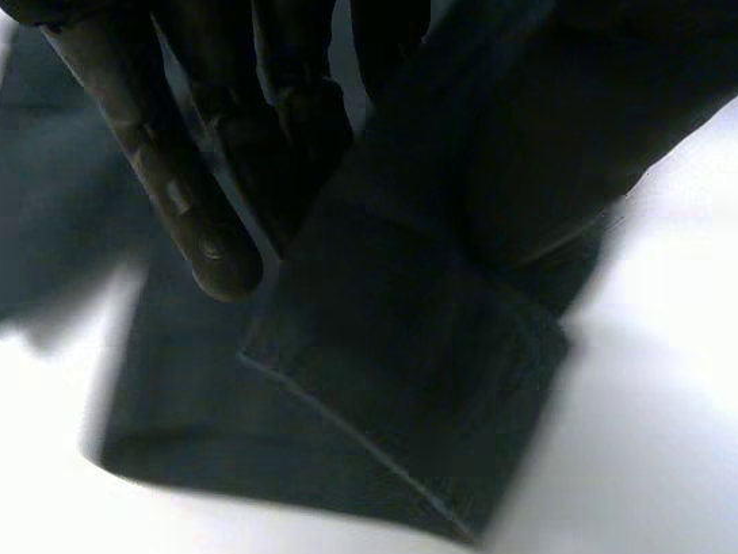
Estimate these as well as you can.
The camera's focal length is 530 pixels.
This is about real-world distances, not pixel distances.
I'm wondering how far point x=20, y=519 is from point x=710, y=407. Close to 13.4 inches.
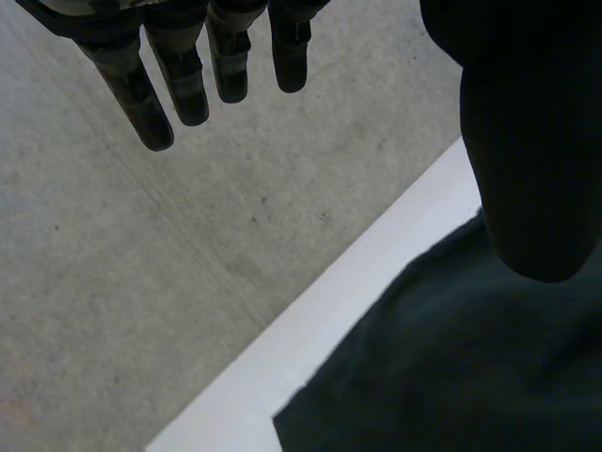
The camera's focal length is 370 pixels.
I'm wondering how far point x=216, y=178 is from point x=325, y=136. Close to 9.2 inches.
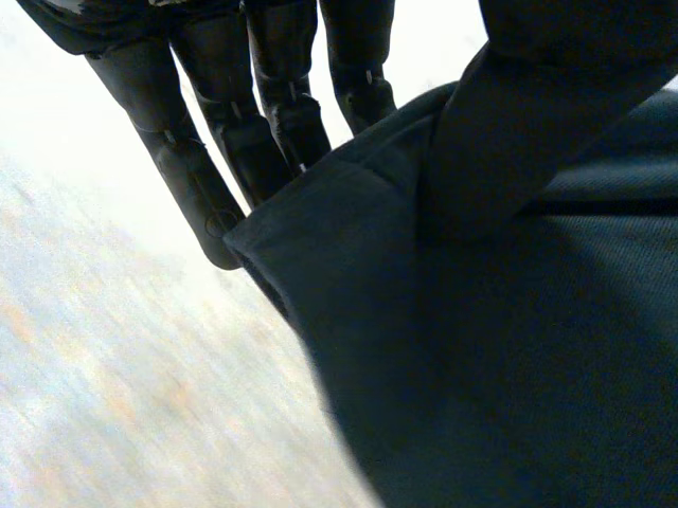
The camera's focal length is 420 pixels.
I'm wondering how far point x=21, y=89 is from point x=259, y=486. Close to 24.8 inches.
